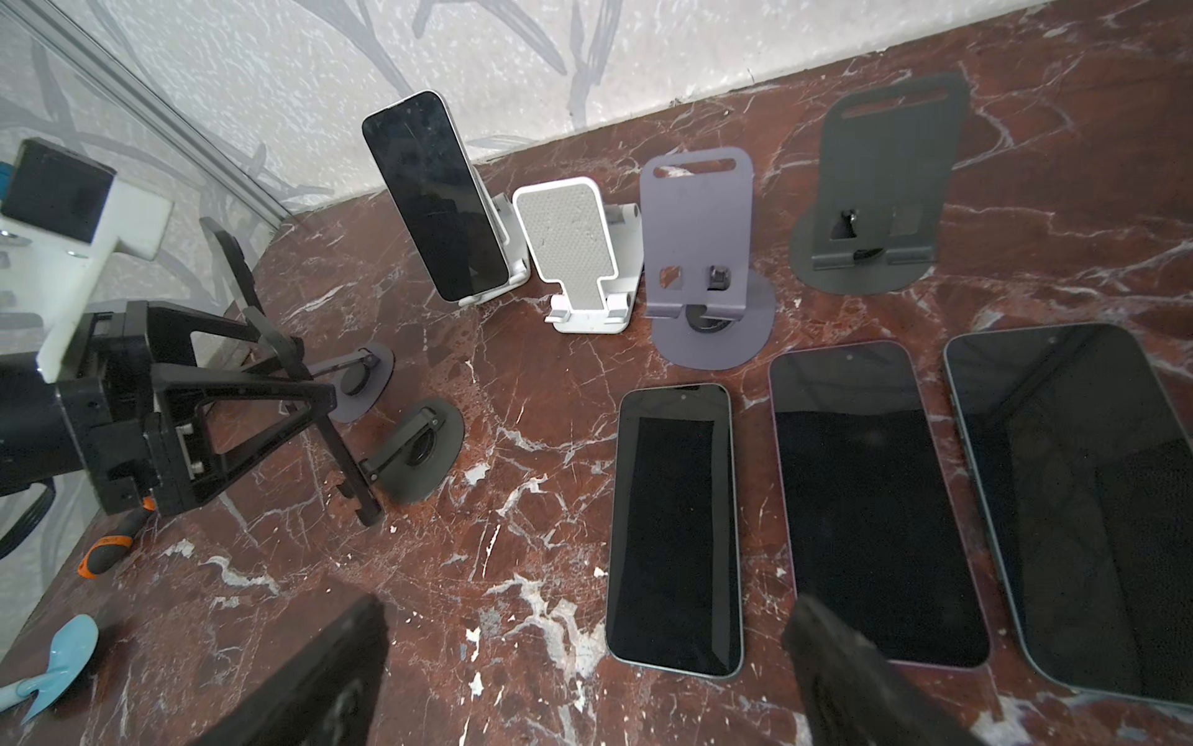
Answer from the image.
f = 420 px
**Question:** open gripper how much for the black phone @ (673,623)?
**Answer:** 0.069 m.

